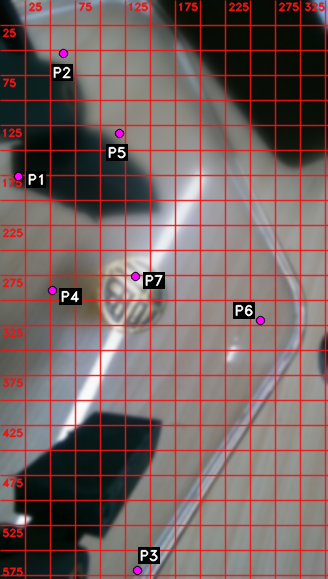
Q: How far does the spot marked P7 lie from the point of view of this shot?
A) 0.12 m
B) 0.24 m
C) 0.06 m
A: A
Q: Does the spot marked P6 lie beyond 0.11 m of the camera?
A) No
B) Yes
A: B
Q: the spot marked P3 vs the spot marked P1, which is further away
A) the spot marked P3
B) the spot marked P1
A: A
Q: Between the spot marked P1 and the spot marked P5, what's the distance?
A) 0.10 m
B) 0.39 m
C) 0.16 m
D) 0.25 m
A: A
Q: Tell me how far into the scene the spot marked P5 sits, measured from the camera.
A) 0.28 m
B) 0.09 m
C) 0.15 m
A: C
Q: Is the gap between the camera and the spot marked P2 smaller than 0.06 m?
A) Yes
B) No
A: B
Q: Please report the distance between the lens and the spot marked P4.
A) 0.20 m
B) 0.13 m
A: B
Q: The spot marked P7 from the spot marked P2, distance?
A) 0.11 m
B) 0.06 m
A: A
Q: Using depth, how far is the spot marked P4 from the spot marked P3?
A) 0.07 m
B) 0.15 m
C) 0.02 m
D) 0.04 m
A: B
